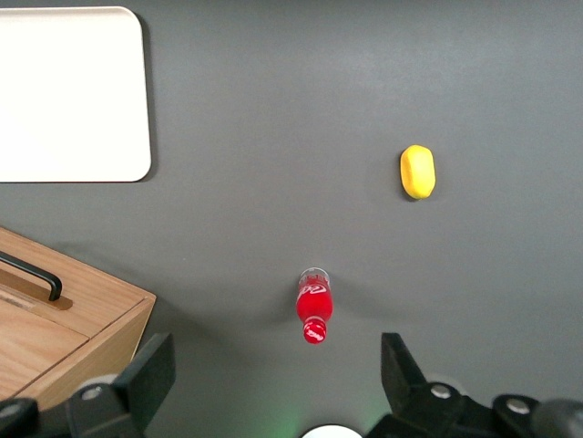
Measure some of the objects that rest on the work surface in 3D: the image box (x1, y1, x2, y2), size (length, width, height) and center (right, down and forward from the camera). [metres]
red soda bottle: [296, 267, 333, 344], [0.046, 0.043, 0.185], [0.031, 0.113, 0.511] m
yellow lemon: [401, 145, 435, 199], [0.079, 0.046, 0.036], [0.198, -0.074, 0.552] m

